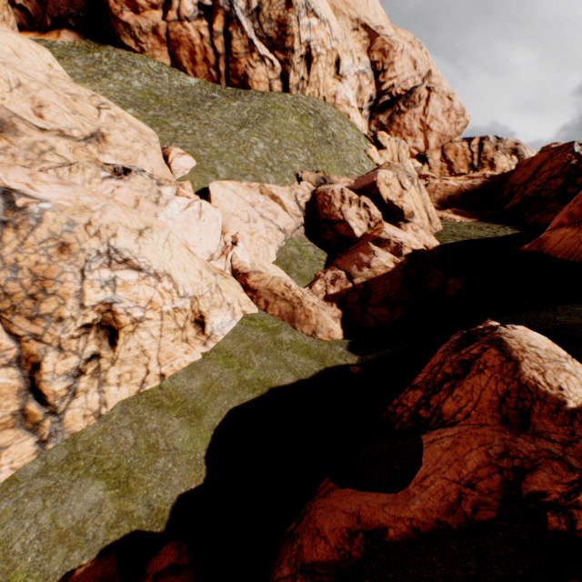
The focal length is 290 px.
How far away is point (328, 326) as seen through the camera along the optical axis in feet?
55.7

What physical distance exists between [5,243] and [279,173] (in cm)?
2418

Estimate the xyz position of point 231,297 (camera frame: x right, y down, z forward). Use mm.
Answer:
(-3352, 384, 16375)

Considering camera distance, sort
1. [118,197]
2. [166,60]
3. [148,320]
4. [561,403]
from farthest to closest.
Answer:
[166,60], [118,197], [148,320], [561,403]

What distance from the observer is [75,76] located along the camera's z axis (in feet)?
101

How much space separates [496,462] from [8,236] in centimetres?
1487

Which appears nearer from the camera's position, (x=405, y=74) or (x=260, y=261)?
(x=260, y=261)

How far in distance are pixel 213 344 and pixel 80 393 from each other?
5.75 m

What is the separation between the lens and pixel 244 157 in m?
28.7

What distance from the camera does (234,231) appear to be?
20.2 meters

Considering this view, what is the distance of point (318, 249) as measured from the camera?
25.0 m

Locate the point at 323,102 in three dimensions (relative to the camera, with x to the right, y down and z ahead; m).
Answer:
(5.31, -31.06, 47.91)

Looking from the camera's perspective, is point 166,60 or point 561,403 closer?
point 561,403

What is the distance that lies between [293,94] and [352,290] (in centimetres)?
3811

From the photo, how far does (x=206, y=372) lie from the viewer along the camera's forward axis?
1357cm

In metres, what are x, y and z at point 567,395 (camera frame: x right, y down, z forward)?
(6.56, 2.47, 6.90)

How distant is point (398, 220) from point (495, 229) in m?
11.0

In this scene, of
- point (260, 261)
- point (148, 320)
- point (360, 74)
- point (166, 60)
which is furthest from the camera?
point (360, 74)

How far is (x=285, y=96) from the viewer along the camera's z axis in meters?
41.4

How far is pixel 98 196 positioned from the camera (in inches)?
467

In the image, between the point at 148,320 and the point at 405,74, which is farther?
the point at 405,74

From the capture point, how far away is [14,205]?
923 cm

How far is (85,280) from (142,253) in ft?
7.14
